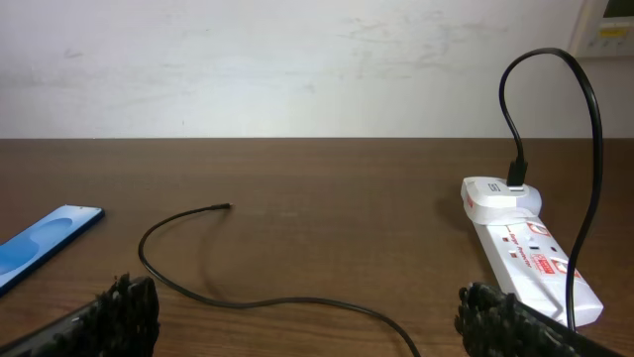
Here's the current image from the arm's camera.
After the white adapter near (x=527, y=257) and the phone near (x=34, y=246) trade places, the phone near (x=34, y=246) ends up on which side of where it started in the image, left or right?
Answer: Right.
If this photo were rotated 90 degrees counterclockwise, would the white adapter near (x=527, y=257) be below or above the phone near (x=34, y=246)?
Answer: Above.
